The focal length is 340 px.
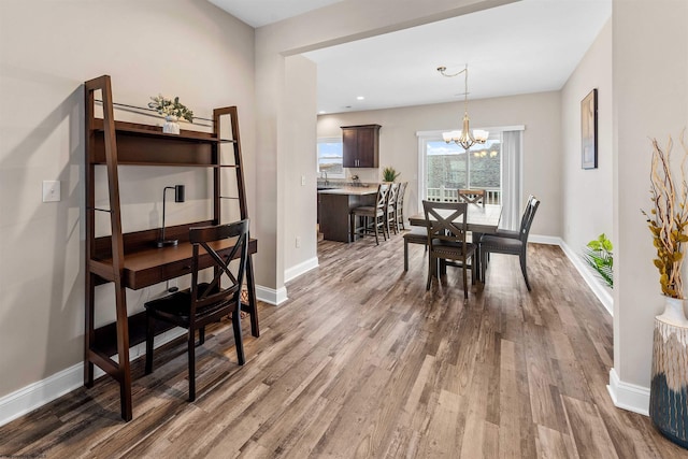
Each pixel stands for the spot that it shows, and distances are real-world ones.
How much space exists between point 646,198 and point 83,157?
3.08 meters

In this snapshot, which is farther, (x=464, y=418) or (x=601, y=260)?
(x=601, y=260)

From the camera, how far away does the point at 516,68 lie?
4.59 metres

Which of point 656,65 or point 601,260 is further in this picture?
point 601,260

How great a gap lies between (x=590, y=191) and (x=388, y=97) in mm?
3736

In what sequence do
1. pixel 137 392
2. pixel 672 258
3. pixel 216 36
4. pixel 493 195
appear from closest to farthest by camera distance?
pixel 672 258 < pixel 137 392 < pixel 216 36 < pixel 493 195

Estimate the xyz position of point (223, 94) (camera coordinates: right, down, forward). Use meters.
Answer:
(-1.05, -1.17, 2.95)

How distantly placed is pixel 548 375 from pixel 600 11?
3.19 metres

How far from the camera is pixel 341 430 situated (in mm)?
1690

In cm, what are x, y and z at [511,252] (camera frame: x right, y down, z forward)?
(181, 25, 370)

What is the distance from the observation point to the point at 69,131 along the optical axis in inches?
76.0

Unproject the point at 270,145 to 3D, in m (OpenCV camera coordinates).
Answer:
(-0.70, -0.80, 3.24)

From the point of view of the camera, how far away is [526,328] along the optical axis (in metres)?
2.80

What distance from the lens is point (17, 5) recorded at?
1718 millimetres

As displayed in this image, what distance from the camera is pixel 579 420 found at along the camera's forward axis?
5.69ft

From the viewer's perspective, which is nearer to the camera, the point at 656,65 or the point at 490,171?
the point at 656,65

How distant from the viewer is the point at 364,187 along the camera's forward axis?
25.5ft

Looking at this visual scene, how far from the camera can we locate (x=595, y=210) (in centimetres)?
375

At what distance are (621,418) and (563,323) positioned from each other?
1.24 m

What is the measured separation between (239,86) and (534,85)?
4779mm

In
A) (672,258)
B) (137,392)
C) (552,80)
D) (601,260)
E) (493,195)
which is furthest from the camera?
(493,195)

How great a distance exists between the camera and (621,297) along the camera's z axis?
1793mm

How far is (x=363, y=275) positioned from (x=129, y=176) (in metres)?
2.77
